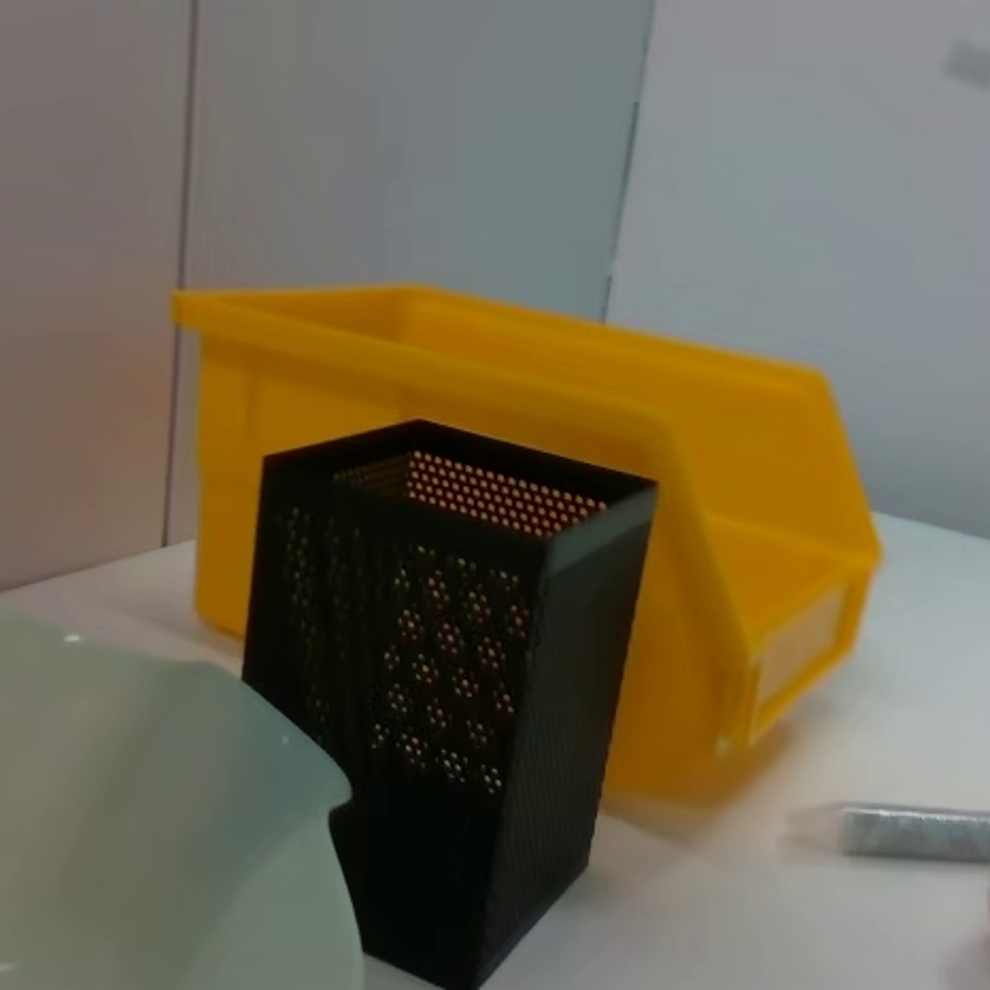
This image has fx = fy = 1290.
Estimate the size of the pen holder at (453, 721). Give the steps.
Actual span ≈ 13.2 cm
Edge pixels: (371, 955), (468, 432)
Apparent span = √((468 − 371)² + (955 − 432)²) = 532 px
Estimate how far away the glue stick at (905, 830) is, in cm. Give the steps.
Actual span ≈ 1.6 cm
Edge pixels: (903, 861), (907, 806)
Apparent span = √((907 − 903)² + (861 − 806)²) = 55 px
Depth = focal length × actual span ÷ apparent span = 1290 × 1.6 ÷ 55 = 37.5 cm
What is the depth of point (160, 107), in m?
0.487
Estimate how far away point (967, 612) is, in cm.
61.2
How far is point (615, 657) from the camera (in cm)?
32.5
